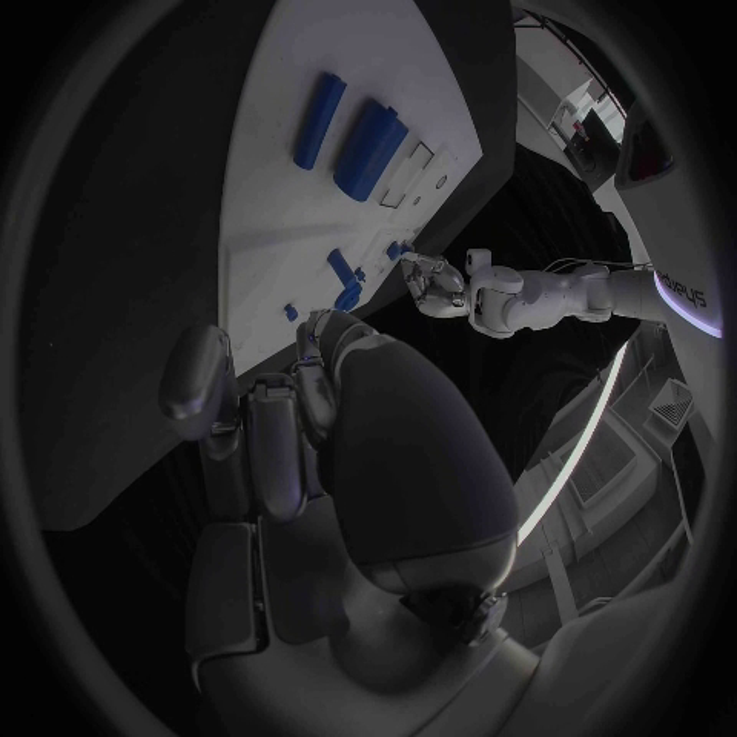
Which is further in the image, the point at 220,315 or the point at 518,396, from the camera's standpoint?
the point at 518,396

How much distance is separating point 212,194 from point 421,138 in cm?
19.6

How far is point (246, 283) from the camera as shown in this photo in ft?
0.493

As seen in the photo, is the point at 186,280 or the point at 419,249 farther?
the point at 419,249

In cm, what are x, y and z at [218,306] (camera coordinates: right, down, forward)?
(-13.5, -4.6, 16.3)

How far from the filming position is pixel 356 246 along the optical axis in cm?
26.4

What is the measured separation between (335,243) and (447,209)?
0.337m

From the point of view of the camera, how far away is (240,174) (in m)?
0.090

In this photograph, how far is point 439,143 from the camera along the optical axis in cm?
17.7

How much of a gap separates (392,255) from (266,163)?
267 millimetres

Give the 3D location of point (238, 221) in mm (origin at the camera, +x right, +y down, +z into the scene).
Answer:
(-86, -81, 115)

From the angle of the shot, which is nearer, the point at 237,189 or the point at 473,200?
the point at 237,189

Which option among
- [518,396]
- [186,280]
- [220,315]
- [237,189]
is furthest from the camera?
[518,396]

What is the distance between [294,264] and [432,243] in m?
0.470

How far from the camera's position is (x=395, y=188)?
18.4 centimetres

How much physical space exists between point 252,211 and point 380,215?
171 mm

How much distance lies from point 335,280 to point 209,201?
0.200 meters

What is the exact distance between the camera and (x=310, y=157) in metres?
0.103

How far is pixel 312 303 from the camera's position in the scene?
282 millimetres

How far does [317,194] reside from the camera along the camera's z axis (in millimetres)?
147

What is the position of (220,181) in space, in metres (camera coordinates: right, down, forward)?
(-0.087, -0.091, 0.089)

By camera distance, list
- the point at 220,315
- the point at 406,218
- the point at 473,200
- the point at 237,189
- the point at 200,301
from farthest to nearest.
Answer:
the point at 473,200, the point at 406,218, the point at 220,315, the point at 200,301, the point at 237,189

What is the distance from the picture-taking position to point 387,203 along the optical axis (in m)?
0.197
